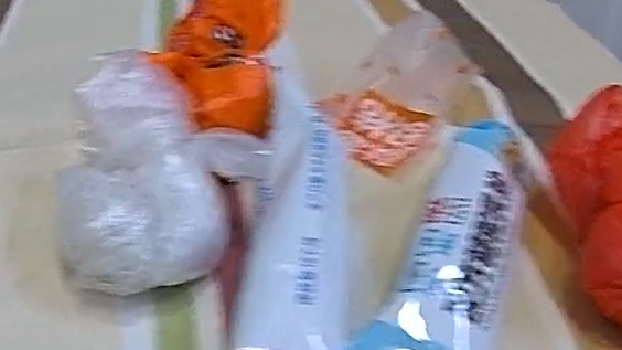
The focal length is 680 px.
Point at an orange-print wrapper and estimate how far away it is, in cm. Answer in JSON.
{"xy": [384, 118], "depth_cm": 26.9}
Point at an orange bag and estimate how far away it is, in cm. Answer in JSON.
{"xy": [229, 59], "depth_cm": 24.7}
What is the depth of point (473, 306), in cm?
18.1
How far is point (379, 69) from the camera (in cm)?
26.6
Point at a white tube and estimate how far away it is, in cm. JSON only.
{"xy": [301, 260], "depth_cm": 18.4}
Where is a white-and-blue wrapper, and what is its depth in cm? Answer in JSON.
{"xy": [437, 301], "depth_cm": 17.9}
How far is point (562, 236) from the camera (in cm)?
23.2
